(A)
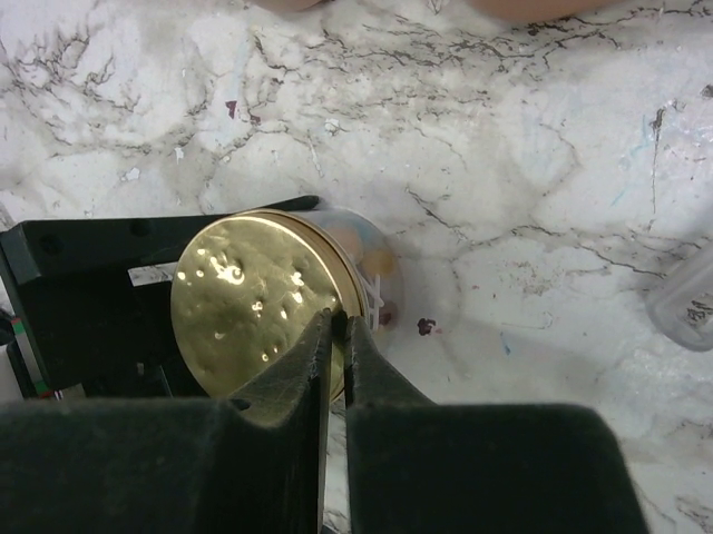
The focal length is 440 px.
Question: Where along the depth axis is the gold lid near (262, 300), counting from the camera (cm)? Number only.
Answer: 16.2

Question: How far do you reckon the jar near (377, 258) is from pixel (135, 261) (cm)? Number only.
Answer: 10.1

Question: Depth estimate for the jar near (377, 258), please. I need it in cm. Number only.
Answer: 19.4

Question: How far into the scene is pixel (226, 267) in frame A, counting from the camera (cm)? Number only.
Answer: 16.6

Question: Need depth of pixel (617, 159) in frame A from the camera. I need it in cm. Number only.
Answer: 16.4

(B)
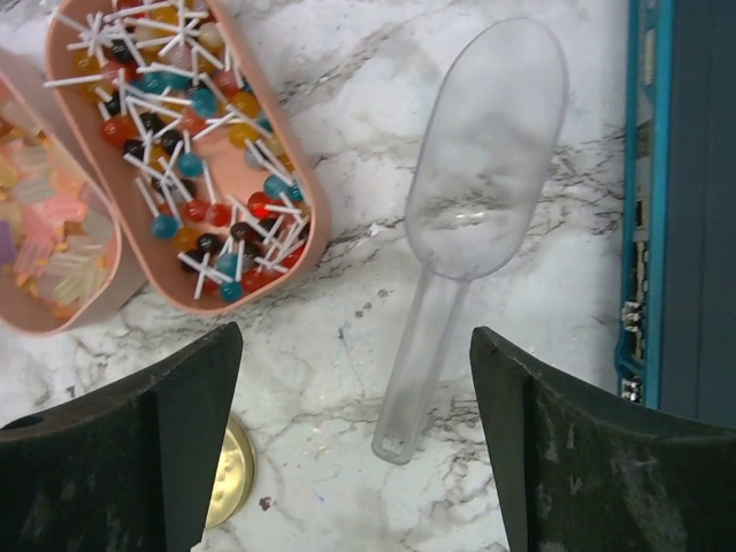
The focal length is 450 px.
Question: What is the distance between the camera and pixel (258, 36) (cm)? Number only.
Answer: 26.8

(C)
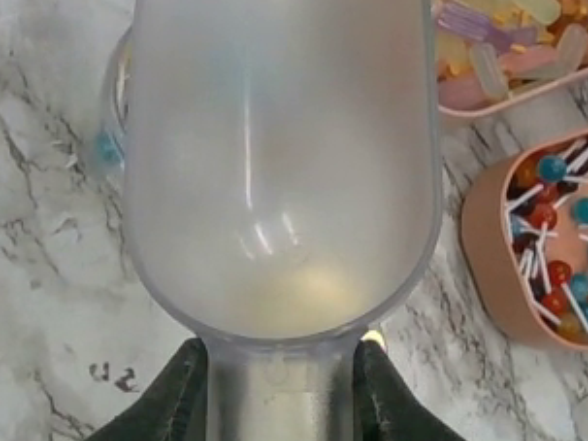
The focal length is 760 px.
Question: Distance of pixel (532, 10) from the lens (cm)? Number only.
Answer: 39.1

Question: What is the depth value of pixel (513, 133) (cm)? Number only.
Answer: 40.7

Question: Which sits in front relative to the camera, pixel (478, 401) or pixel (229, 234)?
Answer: pixel (229, 234)

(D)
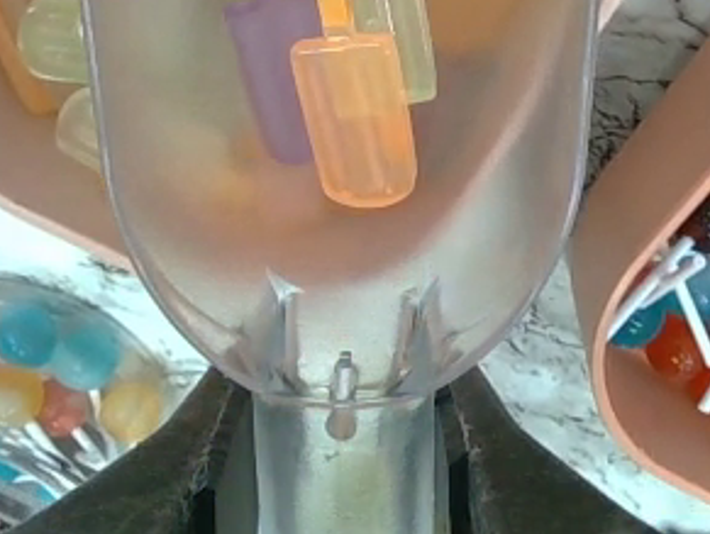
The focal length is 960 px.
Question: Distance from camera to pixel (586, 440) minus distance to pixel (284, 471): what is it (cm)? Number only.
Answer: 11.0

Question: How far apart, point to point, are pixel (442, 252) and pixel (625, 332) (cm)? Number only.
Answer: 8.8

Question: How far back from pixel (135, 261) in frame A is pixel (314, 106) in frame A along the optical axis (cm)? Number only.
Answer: 3.4

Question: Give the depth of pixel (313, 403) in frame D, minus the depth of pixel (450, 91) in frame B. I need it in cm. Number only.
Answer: -12.3

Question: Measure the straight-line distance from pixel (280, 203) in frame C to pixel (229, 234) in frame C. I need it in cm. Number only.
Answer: 1.0

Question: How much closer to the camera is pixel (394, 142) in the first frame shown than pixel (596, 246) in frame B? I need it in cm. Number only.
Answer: 4.6

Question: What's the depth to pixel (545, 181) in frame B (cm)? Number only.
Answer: 24.7

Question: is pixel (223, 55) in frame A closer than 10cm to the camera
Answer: No.

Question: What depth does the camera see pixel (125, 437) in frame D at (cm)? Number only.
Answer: 21.7

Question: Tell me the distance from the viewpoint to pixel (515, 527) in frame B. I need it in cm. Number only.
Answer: 10.5

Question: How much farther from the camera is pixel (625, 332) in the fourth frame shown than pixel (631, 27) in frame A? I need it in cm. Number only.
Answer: 4.7

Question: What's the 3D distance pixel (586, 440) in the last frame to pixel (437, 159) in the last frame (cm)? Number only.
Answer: 13.4

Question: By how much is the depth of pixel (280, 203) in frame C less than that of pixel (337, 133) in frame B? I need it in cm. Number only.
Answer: 13.3

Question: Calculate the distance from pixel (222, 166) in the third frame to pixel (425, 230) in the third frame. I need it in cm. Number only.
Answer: 3.7

